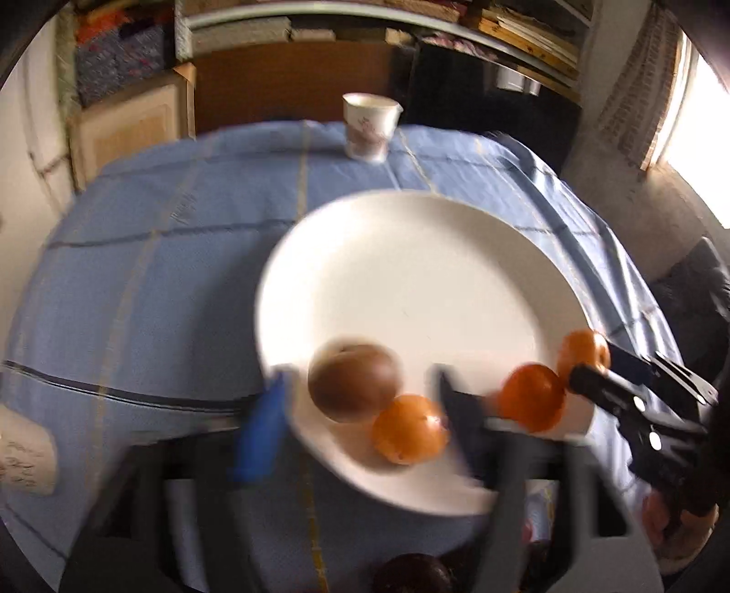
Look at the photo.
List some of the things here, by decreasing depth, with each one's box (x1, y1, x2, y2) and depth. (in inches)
1. paper cup: [343, 93, 403, 163]; 11.5 in
2. white plate: [256, 191, 588, 515]; 8.9 in
3. brown round fruit: [308, 343, 402, 422]; 4.3 in

